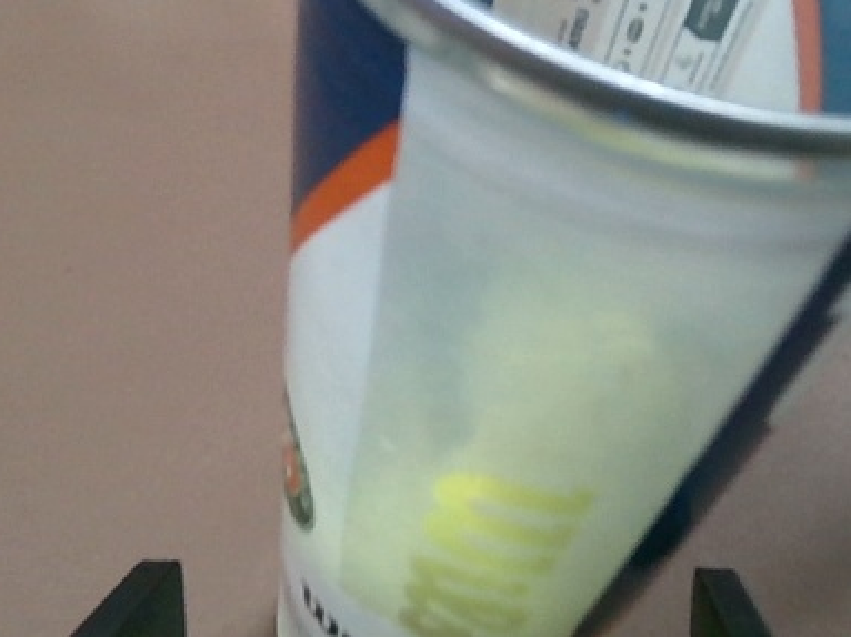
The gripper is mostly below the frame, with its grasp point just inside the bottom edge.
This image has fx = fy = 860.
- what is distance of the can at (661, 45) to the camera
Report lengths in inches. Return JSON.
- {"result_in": 5.0}
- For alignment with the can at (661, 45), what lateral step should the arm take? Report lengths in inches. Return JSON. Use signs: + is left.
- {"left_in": -1.4}
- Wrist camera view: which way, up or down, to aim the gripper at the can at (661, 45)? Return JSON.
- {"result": "up"}
